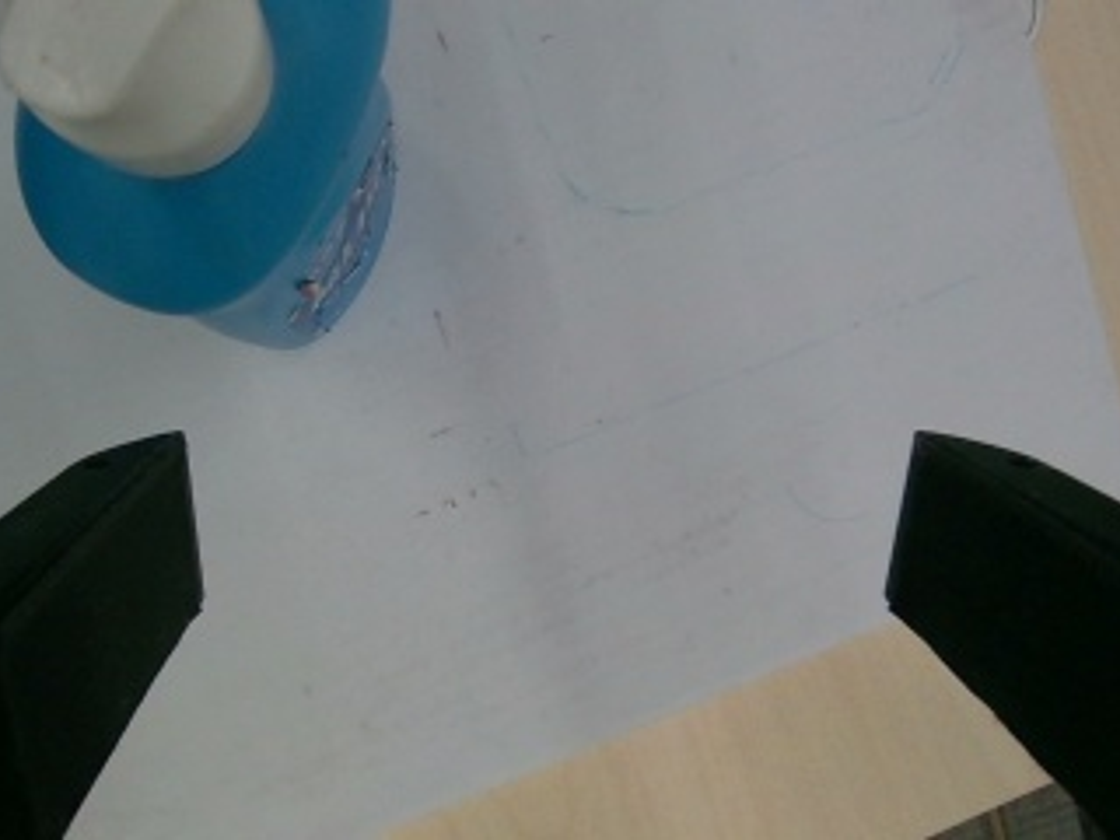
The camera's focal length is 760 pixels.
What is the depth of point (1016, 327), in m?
0.32
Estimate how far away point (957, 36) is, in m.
0.30
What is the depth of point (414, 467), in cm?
29.5
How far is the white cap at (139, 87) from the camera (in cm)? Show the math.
Real size ≈ 3.3 cm
Edge pixels: (8, 87), (271, 87)
Size in the image = 271 - 8 = 263 px
Distance = focal length * real size / size in the image = 760 * 3.3 / 263 = 9.5 cm
